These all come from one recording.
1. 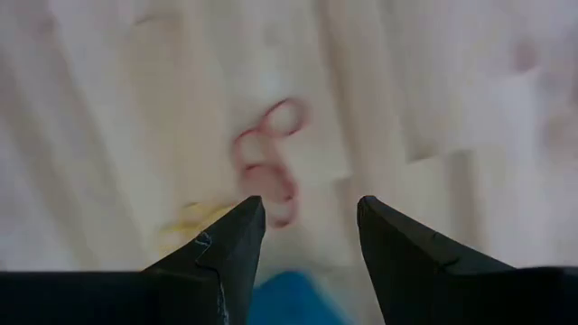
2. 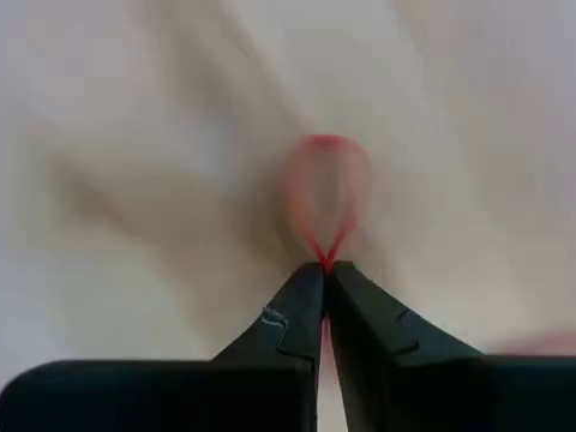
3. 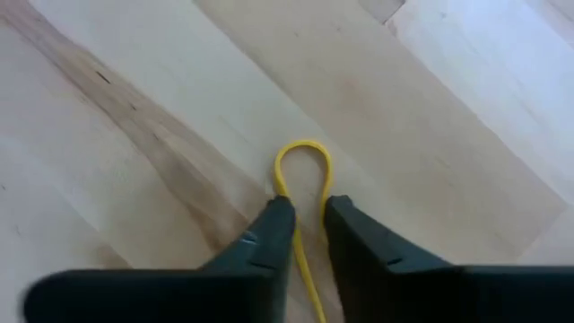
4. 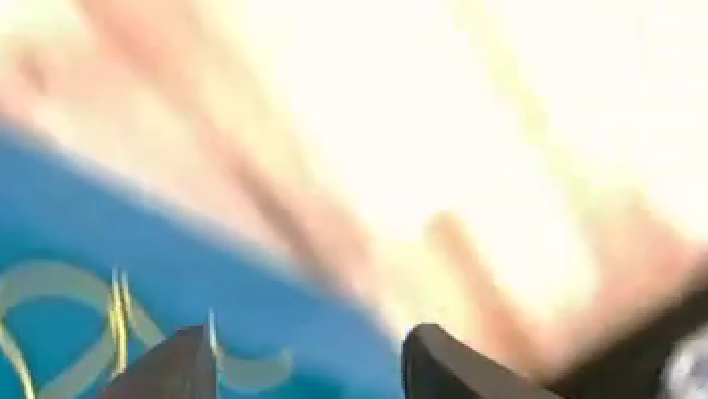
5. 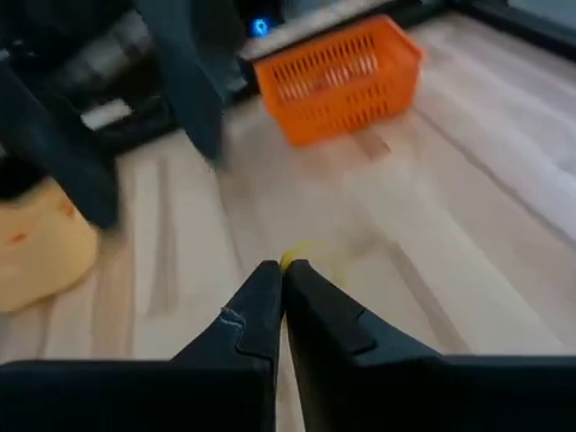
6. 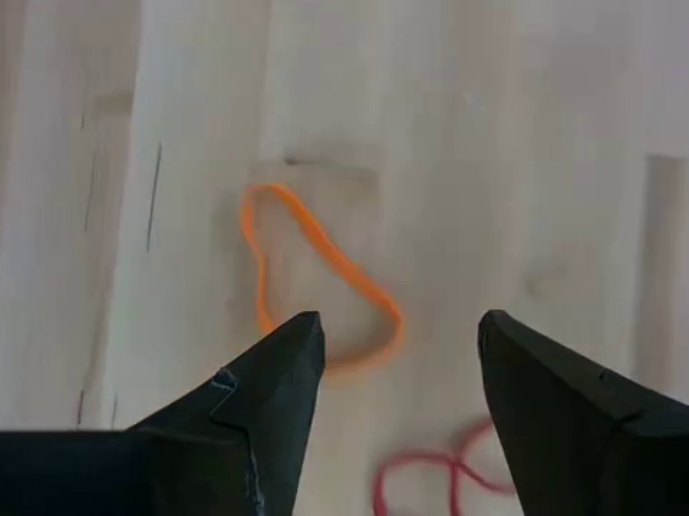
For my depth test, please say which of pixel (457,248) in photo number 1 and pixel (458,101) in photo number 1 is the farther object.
pixel (458,101) in photo number 1
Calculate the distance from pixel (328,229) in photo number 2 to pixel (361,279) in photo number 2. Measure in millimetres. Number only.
22
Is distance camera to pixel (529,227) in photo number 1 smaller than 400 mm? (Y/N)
Y
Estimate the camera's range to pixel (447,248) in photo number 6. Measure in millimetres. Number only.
154
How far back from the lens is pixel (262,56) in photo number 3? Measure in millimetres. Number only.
108
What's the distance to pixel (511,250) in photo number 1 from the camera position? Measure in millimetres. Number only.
223
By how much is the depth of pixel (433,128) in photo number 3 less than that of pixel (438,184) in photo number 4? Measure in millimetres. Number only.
117
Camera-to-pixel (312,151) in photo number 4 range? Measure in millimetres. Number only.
208
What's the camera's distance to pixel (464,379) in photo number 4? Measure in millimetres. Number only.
86
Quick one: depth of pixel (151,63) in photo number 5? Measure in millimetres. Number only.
169
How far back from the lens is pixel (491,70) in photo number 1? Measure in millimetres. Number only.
195
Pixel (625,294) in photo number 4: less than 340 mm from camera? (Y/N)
Y
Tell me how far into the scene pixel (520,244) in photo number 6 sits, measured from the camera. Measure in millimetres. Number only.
151
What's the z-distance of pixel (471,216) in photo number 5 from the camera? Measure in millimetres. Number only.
298
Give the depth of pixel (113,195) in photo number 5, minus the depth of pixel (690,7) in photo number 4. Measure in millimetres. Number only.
-84
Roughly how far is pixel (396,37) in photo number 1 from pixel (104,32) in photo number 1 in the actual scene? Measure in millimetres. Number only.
203
